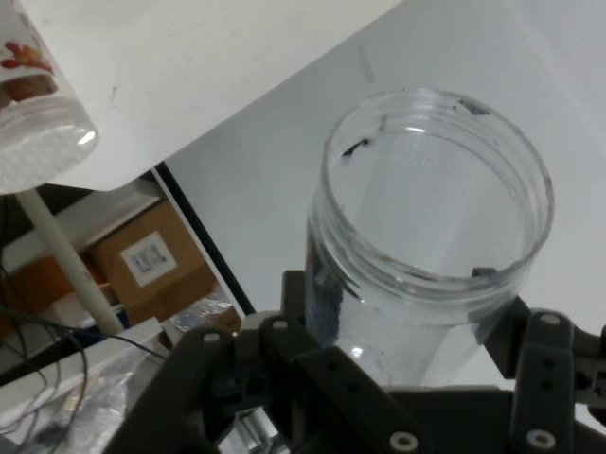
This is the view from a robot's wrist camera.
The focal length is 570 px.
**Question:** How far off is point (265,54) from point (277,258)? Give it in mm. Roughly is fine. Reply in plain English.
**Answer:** I get 439 millimeters.

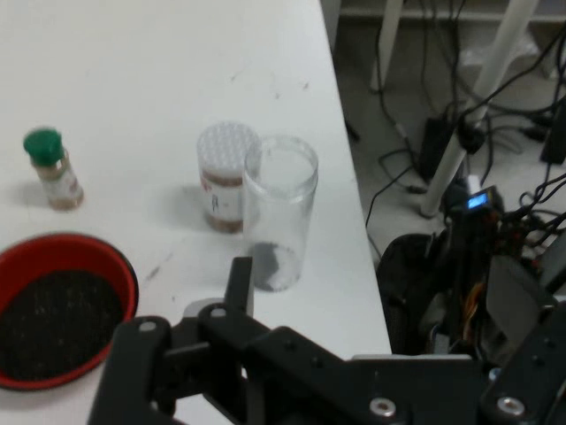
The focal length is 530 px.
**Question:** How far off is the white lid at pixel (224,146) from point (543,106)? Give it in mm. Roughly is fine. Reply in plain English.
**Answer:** I get 1392 millimeters.

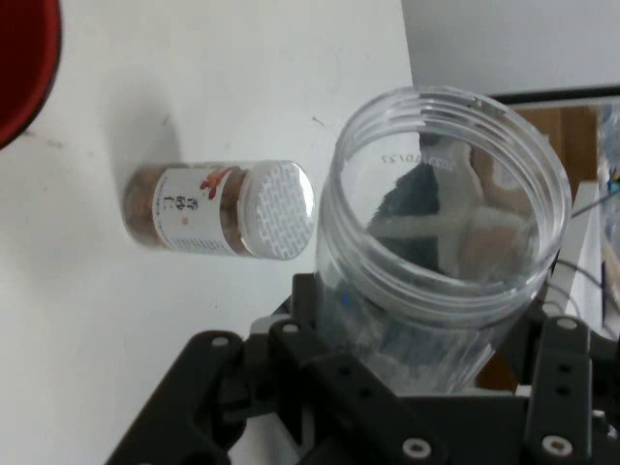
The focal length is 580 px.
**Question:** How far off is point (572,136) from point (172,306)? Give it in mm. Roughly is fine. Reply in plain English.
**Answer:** I get 1005 millimeters.

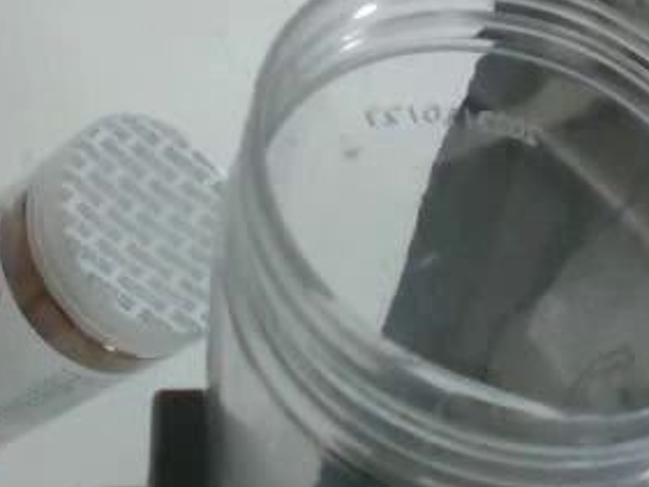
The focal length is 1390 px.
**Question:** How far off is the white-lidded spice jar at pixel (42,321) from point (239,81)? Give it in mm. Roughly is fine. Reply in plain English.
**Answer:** I get 258 millimeters.

